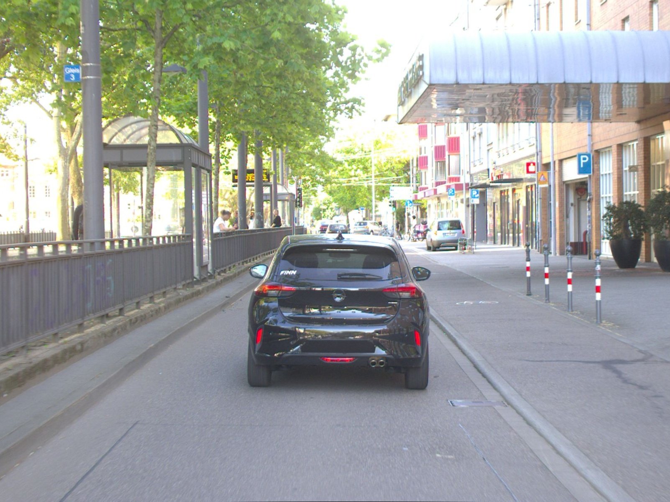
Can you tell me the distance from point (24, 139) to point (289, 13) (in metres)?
44.4

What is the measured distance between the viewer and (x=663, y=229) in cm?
3625

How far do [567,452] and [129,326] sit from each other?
7.56 metres

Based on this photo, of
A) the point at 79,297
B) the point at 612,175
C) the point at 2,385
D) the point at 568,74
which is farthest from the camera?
the point at 612,175

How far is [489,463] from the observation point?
939 centimetres

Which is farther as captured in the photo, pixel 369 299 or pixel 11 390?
pixel 369 299

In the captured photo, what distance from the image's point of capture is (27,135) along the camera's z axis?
66830 mm

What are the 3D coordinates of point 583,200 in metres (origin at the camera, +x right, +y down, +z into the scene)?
(10.15, -2.07, 58.60)

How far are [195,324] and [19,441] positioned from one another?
9.95 m

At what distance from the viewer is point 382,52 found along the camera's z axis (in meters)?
24.8

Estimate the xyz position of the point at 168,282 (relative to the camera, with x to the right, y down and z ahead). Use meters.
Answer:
(-2.43, 0.45, 20.91)

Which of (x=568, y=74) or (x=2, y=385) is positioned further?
(x=568, y=74)

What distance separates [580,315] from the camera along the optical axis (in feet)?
73.5

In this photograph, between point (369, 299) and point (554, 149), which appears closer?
point (369, 299)

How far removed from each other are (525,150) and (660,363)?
5804cm

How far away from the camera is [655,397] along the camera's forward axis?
12436mm

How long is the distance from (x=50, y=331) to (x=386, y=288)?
303 cm

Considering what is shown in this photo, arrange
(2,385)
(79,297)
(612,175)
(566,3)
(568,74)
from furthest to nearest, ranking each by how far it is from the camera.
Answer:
1. (566,3)
2. (612,175)
3. (568,74)
4. (79,297)
5. (2,385)

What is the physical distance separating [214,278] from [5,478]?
58.4 feet

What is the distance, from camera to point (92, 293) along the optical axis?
49.4 feet

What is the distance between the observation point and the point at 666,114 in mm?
41750

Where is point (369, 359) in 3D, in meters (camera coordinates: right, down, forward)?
(0.30, 0.92, 12.27)

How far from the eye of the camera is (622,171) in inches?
1956
